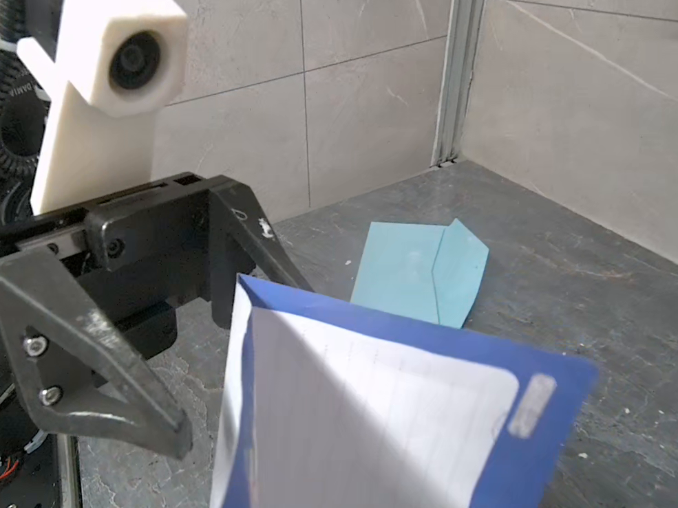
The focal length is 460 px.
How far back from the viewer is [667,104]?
2.080 ft

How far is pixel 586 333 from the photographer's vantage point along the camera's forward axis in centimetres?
53.5

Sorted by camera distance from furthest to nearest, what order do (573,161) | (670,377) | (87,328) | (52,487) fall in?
(573,161) > (670,377) > (52,487) > (87,328)

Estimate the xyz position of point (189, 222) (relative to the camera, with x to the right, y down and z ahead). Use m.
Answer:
(-0.066, -0.012, 0.193)

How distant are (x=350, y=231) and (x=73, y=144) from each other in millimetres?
565

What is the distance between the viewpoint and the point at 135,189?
7.37 inches

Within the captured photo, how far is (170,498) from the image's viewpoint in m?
0.367

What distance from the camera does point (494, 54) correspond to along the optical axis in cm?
82.9

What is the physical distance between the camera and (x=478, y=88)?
871 mm

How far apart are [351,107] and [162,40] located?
2.296ft

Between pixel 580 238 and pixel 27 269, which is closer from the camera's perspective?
pixel 27 269

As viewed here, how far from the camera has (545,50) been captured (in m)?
0.752

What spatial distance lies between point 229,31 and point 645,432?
25.44 inches

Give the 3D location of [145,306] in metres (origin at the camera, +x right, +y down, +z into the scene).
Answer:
(-0.089, 0.022, 0.197)

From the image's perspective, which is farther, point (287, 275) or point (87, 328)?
point (287, 275)

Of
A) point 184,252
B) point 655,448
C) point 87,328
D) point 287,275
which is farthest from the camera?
point 655,448

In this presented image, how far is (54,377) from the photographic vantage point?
146mm

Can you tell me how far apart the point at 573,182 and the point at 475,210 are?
142mm

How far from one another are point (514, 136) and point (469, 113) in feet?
0.349

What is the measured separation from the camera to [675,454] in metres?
0.421

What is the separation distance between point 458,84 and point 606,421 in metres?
0.606

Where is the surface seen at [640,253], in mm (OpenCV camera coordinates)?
(362, 5, 647)

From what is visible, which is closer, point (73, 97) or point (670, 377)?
point (73, 97)
